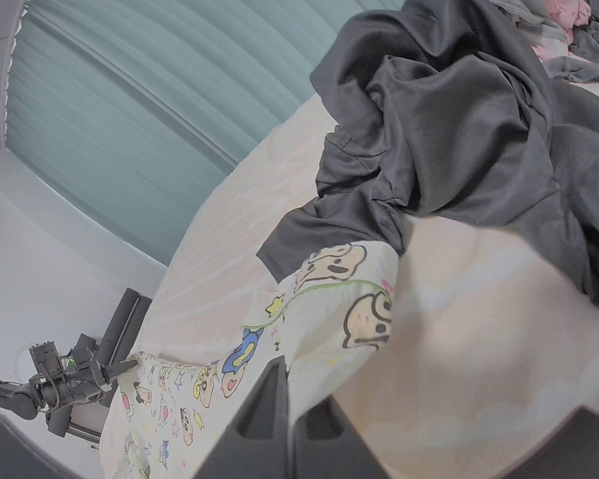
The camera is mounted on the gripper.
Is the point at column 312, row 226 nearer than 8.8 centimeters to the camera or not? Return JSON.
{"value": false}
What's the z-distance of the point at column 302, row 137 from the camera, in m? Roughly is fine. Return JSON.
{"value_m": 0.50}
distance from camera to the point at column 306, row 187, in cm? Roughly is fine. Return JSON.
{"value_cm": 32}
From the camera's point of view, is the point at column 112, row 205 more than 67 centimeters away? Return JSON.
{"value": true}
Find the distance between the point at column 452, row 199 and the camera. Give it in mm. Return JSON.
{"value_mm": 127}
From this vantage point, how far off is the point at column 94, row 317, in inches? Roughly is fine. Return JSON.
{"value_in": 58}
